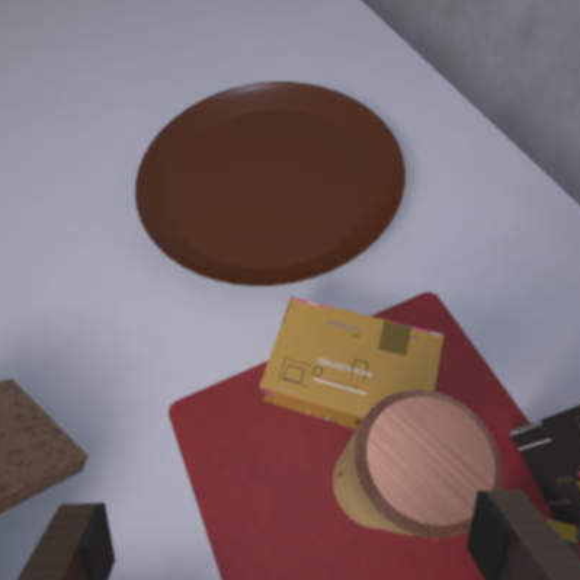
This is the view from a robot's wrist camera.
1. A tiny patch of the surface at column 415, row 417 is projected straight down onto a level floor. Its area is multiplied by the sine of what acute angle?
90°
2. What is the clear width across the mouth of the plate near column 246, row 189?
24.2 centimetres
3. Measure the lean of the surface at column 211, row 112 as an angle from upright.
62°
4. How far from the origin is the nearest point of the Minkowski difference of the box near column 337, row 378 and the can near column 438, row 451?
0.4 centimetres
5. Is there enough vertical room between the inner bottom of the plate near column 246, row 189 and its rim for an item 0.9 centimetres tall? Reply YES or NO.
YES
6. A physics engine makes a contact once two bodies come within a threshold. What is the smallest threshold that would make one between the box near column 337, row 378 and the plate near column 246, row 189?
2.2 centimetres
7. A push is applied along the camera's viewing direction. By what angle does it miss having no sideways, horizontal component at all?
30°
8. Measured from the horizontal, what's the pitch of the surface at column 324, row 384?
0°
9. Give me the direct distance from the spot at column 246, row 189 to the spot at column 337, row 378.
21.0 centimetres
